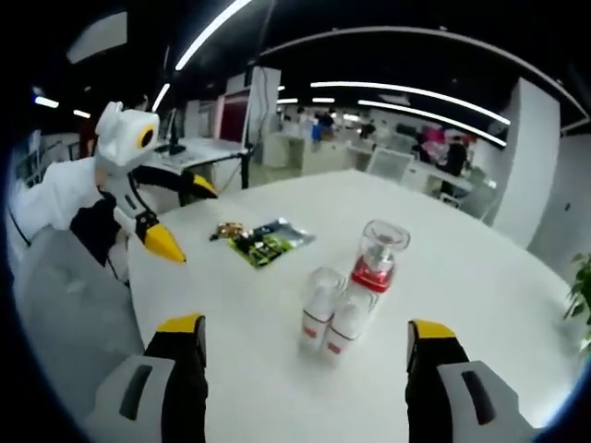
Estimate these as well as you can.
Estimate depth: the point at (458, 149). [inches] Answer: Approx. 110.4 inches
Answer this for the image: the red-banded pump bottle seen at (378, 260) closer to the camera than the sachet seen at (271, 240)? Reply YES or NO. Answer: YES
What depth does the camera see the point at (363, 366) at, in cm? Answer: Approx. 19.3 centimeters
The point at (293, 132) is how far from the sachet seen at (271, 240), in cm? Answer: Approx. 324.1 centimeters
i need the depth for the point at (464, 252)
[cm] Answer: Approx. 44.4 centimeters
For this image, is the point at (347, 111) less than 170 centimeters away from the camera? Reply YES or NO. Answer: NO
